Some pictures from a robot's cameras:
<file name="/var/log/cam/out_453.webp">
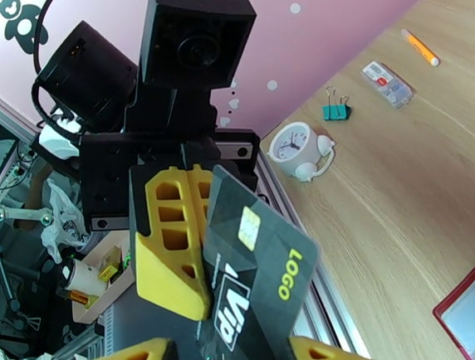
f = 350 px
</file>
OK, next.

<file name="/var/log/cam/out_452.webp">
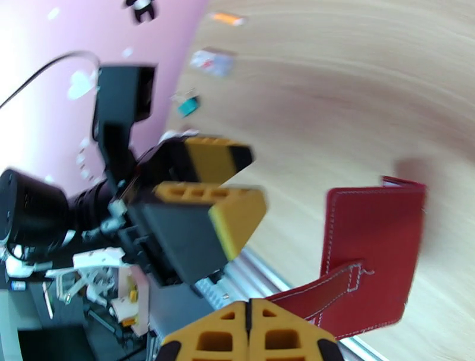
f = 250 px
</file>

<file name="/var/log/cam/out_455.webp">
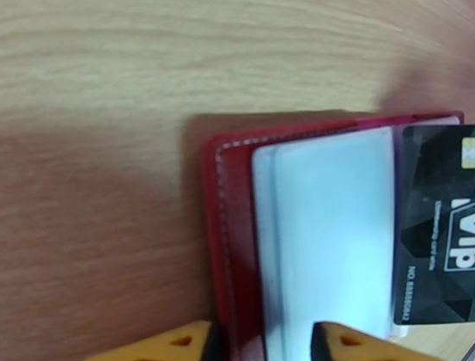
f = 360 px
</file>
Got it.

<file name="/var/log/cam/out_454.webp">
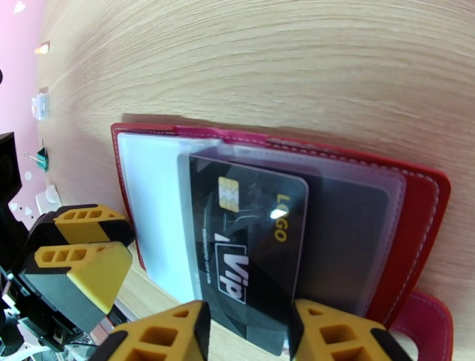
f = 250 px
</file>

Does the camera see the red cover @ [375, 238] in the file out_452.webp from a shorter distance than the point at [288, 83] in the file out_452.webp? Yes.
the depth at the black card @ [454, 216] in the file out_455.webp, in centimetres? 11.6 cm.
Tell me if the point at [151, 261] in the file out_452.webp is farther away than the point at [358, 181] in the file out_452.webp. No.
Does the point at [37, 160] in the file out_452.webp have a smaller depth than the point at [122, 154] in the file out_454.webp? No.
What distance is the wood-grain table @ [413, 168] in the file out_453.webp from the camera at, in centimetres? 43.3 cm.
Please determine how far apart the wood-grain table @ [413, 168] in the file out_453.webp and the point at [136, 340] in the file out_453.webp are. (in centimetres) 57.7 cm.
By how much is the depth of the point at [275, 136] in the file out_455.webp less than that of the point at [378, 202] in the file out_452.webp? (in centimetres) 5.3 cm.
